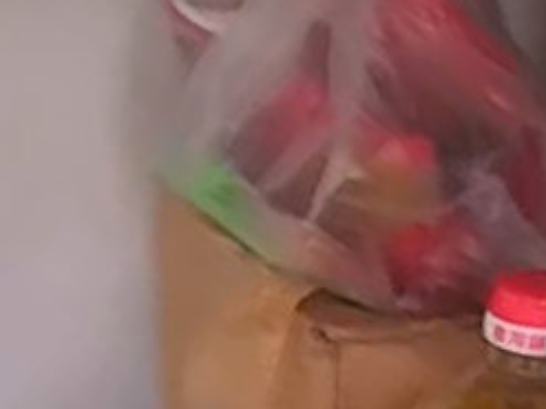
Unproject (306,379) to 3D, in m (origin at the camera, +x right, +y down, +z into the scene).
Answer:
(0.013, 0.070, 0.535)

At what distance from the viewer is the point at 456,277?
0.57 metres

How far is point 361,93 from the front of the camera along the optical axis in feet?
1.80

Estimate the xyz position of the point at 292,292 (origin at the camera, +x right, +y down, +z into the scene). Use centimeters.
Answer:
(0.8, 3.7, 55.9)

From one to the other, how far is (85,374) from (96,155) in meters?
0.15

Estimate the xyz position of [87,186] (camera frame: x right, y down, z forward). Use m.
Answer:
(-0.122, -0.012, 0.892)

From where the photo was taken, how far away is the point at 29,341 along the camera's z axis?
2.978ft

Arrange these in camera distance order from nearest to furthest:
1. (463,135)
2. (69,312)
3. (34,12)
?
(463,135) → (34,12) → (69,312)

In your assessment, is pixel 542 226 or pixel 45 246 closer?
pixel 542 226

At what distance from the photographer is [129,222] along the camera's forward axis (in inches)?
36.09

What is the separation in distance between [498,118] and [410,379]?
0.12 metres

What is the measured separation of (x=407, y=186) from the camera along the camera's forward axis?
52.9cm

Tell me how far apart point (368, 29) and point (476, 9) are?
0.07 metres

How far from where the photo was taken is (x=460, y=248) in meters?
0.56

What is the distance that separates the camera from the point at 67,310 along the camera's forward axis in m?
0.92

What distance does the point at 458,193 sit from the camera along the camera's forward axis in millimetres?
547

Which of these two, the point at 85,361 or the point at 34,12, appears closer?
the point at 34,12

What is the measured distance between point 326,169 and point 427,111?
0.05 metres

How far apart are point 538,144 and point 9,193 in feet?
1.36

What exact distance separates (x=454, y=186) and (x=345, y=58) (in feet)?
0.24

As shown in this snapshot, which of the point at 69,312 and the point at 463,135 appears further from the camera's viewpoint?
the point at 69,312

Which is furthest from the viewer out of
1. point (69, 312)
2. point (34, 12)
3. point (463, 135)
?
point (69, 312)

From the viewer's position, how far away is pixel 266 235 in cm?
55.7
